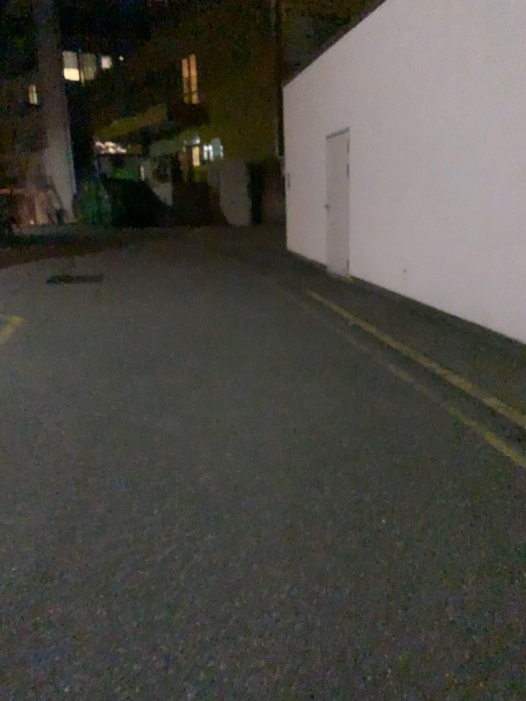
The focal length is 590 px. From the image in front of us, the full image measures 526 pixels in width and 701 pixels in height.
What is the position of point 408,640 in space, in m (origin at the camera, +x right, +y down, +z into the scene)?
(0.46, 0.95, 1.86)

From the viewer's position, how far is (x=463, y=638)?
1.87 m

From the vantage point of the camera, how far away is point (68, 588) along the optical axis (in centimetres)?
212

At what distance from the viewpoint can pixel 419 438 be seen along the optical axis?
337cm

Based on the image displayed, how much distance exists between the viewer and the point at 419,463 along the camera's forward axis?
10.1ft

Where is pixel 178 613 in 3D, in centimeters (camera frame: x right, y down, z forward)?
(-28, 92, 199)

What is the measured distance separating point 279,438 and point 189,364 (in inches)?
62.1

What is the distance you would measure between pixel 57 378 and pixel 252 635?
310 centimetres

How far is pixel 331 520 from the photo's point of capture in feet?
8.32

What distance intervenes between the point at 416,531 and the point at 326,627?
27.8 inches

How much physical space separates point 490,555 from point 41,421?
2.69m

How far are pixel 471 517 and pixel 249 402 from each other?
174cm

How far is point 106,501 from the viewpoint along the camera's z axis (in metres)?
2.72

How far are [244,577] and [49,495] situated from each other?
1.13m

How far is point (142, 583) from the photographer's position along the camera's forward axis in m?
2.14

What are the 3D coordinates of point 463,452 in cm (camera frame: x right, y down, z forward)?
(110, 59, 319)

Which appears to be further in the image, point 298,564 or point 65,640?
point 298,564

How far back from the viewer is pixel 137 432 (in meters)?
3.49

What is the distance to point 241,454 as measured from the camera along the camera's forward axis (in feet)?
10.4
